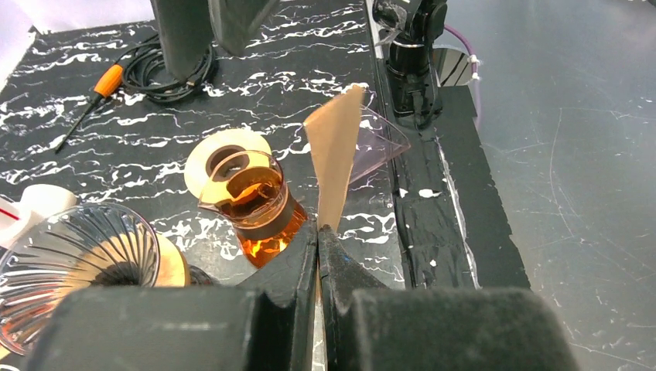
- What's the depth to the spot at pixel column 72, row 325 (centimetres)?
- 3.2 centimetres
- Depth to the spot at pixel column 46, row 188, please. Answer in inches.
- 11.2 inches
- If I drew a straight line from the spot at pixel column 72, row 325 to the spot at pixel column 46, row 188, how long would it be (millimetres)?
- 332 millimetres
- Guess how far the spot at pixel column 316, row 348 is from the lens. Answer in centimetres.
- 34.2 centimetres
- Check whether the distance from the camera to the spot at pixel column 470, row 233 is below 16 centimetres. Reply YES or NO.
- NO
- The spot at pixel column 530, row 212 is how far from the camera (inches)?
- 15.4 inches
